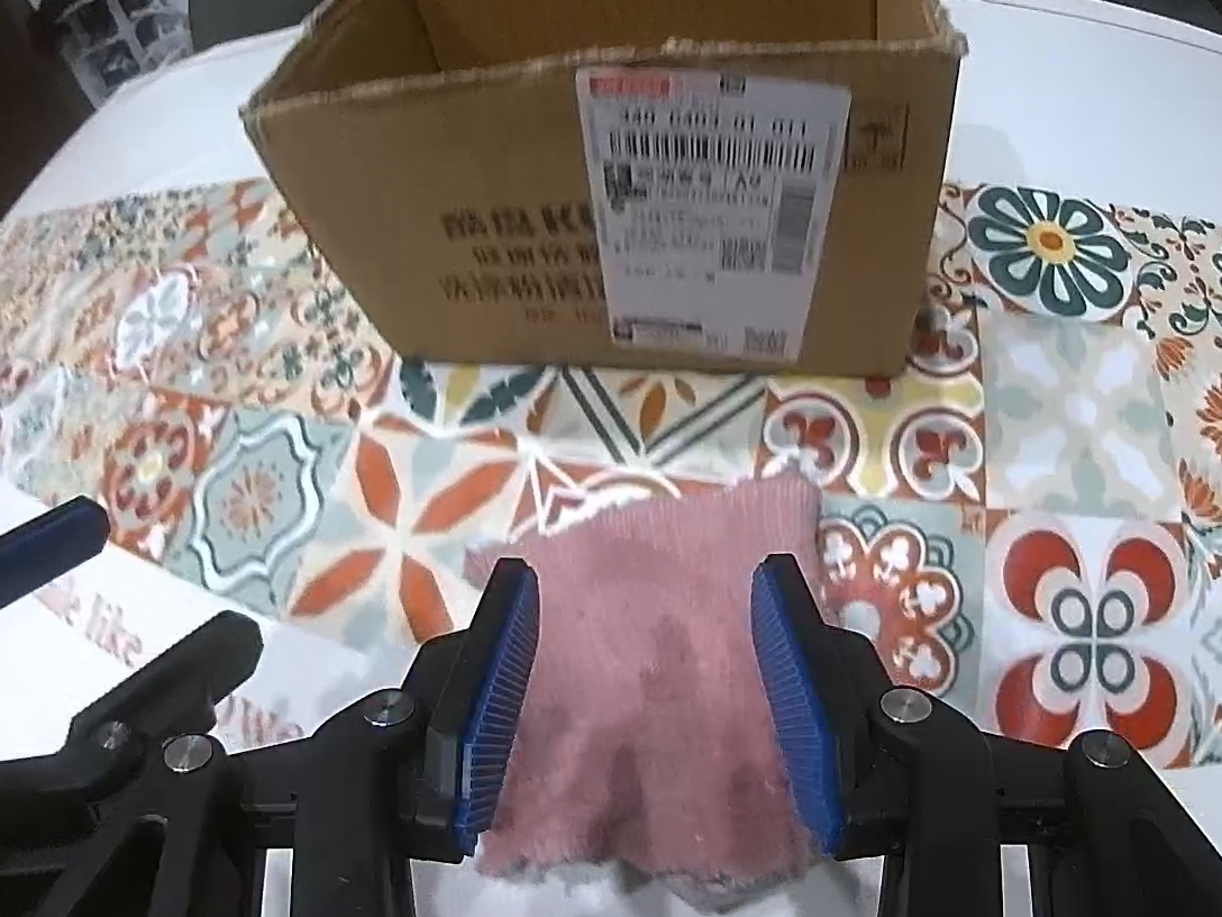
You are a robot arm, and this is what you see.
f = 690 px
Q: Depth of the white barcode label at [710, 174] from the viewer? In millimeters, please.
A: 197 millimeters.
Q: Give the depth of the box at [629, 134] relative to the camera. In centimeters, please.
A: 18.7 centimeters.
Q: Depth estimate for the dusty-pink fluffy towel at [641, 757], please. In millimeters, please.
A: 187 millimeters.
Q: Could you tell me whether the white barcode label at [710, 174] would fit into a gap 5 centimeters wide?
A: No.
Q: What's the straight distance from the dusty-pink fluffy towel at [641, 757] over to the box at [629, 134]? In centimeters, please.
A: 18.2 centimeters.
